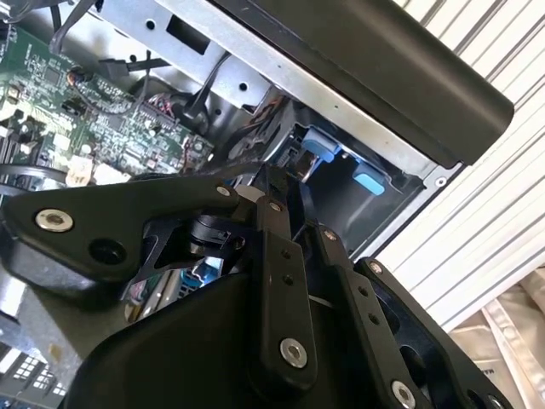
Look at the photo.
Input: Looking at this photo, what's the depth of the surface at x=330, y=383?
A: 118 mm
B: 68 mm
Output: B: 68 mm
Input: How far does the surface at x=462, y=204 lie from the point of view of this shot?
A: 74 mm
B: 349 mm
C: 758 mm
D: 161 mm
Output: B: 349 mm
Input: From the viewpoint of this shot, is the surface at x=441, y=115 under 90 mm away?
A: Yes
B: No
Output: B: No
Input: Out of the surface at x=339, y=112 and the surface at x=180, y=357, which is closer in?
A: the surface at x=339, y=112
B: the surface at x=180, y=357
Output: B: the surface at x=180, y=357
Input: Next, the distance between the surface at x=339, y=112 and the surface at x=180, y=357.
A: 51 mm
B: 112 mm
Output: B: 112 mm
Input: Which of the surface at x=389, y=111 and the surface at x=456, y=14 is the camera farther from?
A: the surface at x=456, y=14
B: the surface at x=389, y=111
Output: A: the surface at x=456, y=14
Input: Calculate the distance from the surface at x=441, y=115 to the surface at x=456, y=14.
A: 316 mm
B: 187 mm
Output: B: 187 mm
